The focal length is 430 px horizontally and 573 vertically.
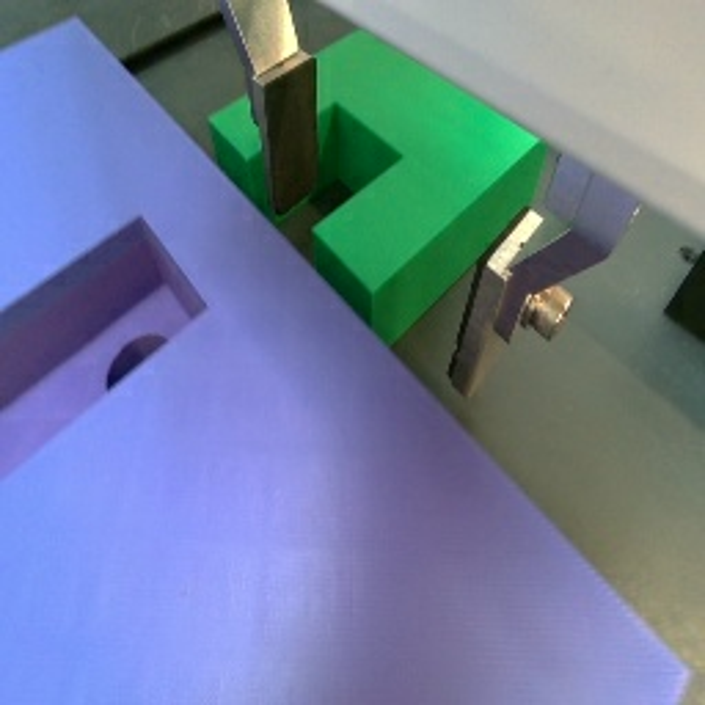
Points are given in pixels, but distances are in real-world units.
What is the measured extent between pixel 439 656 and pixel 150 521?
52mm

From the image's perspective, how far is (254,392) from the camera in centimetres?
8.8

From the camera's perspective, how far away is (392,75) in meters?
0.189

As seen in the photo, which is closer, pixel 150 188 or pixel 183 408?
pixel 183 408

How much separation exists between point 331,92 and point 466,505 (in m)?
0.152

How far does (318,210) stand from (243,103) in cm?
4.6

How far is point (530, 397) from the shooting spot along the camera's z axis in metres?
0.149

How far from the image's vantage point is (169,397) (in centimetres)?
8.8

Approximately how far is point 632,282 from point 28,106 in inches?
8.80

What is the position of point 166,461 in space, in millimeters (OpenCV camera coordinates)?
(-34, 15, 82)

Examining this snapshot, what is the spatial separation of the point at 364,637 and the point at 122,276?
96 millimetres

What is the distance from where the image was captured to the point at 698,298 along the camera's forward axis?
15.3 cm

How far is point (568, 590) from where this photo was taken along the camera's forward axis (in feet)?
0.228

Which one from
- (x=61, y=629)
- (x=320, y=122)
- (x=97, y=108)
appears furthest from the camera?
(x=320, y=122)

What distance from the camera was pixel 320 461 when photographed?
8.1 centimetres

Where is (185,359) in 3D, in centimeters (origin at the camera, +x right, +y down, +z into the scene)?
(-3.4, 0.1, 9.2)

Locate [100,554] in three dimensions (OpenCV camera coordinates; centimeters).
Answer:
(-4.2, 2.6, 7.4)

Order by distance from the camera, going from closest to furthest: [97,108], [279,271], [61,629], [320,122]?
1. [61,629]
2. [279,271]
3. [97,108]
4. [320,122]

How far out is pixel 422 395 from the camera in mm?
87

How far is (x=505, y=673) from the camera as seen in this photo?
0.065 m

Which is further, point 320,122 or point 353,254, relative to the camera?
point 320,122

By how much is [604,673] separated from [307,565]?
47 millimetres
